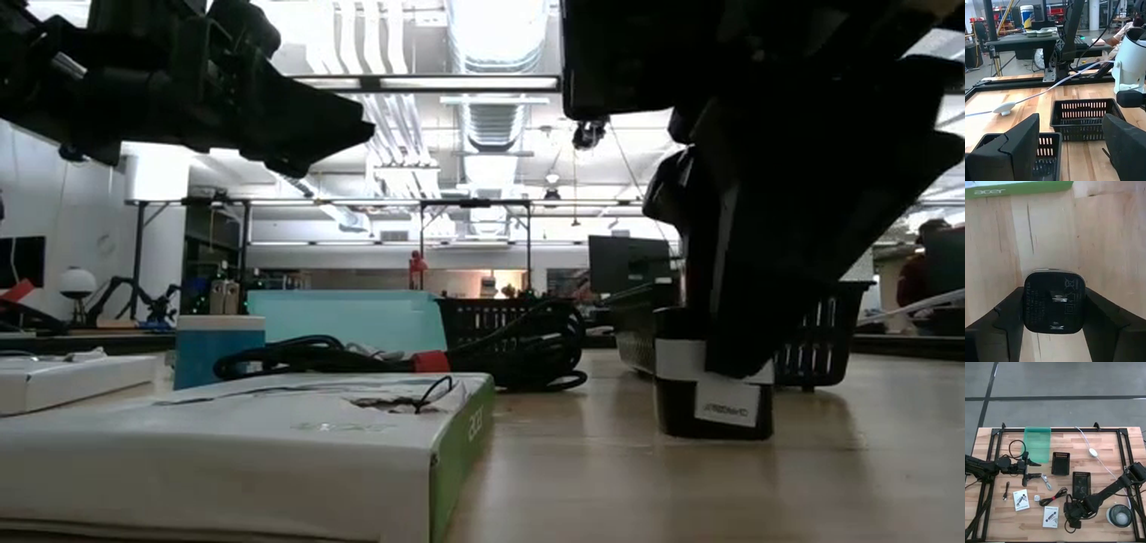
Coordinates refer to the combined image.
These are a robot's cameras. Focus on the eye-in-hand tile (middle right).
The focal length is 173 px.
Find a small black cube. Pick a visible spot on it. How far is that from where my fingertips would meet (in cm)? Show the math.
Where the fingertips would meet: pixel (1055, 296), depth: about 10.9 cm
Small black cube: pixel (1054, 301), depth: about 8.7 cm
Ahead = object depth - fingertip depth = 8.7 - 10.9 = -2.2 cm
Right of the fingertips: about -0.3 cm
Down from the fingertips: about -0.1 cm
Total distance = sqrt(ahead^2 + right^2 + down^2) = sqrt((-2.2)^2 + (-0.3)^2 + (-0.1)^2) = 2.2 cm
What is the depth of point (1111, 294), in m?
0.125
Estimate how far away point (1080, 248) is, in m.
0.125
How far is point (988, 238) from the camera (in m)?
0.128
